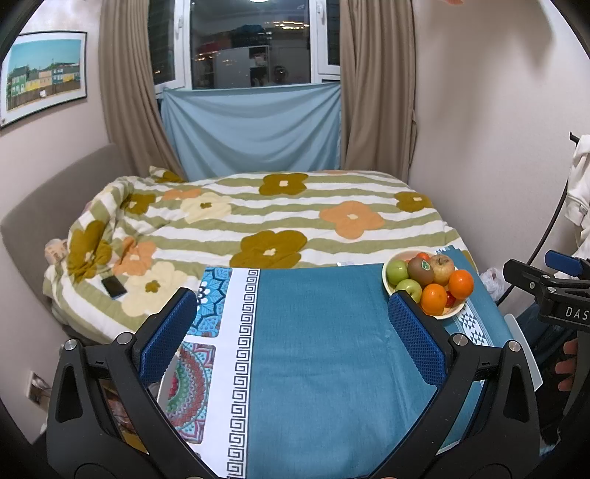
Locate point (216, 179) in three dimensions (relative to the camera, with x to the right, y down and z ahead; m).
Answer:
(-0.476, -0.281, 1.330)

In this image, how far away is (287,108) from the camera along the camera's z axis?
4.742ft

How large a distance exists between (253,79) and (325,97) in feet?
1.722

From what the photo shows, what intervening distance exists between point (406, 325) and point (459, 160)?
4.178 feet

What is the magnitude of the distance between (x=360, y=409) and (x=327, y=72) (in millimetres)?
1728

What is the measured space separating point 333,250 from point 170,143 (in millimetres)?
1417

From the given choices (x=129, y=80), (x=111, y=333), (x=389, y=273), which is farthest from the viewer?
(x=129, y=80)

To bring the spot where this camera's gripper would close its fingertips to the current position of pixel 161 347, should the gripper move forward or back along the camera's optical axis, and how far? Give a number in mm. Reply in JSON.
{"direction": "back", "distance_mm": 62}

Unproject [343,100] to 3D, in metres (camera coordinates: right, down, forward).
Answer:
(0.339, -0.837, 1.334)

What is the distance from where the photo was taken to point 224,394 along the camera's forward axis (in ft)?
0.860

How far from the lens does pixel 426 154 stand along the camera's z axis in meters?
1.250

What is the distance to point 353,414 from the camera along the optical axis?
9.12 inches

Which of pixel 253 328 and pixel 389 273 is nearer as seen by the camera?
pixel 253 328

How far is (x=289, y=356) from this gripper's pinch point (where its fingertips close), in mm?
263

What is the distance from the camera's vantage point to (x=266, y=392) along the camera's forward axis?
0.269 metres

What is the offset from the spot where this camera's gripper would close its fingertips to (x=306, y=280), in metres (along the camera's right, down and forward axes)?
(0.029, 0.081, 0.341)

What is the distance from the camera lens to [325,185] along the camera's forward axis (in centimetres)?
123.1

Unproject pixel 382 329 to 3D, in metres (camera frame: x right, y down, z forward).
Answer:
(0.161, 0.187, 0.355)

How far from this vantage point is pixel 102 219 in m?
0.728

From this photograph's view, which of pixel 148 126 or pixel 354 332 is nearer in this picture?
pixel 354 332

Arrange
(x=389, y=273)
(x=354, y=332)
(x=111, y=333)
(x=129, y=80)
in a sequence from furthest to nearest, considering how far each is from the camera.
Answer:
1. (x=129, y=80)
2. (x=111, y=333)
3. (x=389, y=273)
4. (x=354, y=332)

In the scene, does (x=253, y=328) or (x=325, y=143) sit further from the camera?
(x=325, y=143)

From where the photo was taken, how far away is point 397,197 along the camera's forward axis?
1.145m

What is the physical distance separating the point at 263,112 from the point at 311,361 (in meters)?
1.532

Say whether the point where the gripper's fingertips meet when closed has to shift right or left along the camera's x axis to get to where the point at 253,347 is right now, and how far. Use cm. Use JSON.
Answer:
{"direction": "left", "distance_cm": 6.7}

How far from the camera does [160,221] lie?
0.984m

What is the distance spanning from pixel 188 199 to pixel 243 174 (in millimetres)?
403
